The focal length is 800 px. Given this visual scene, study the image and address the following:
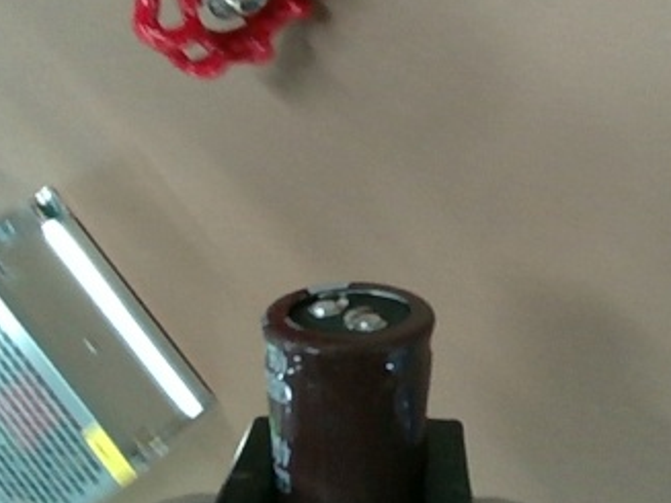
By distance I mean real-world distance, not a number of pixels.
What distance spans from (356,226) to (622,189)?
0.078m

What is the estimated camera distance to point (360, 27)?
8.29 inches

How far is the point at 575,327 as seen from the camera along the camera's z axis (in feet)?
0.700

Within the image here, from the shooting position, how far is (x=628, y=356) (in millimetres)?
209

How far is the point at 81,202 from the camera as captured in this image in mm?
289

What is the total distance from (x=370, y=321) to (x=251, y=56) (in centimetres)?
9.6

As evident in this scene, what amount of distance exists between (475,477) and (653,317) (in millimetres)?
81

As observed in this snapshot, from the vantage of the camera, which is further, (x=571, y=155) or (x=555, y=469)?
(x=555, y=469)

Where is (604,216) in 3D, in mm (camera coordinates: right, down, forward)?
(69, -9, 198)

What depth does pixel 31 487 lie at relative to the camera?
0.299 meters

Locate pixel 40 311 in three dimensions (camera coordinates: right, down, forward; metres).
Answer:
(-0.097, 0.019, 0.273)

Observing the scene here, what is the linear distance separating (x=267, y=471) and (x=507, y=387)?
0.348 feet

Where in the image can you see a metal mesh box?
[31, 391]

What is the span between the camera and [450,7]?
19.6cm

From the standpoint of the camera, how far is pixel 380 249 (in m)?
0.234

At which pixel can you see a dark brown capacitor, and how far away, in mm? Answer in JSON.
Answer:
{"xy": [347, 409], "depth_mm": 130}

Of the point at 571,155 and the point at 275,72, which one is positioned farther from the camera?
the point at 275,72

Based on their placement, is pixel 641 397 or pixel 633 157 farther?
pixel 641 397

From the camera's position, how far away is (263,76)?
23.2 centimetres
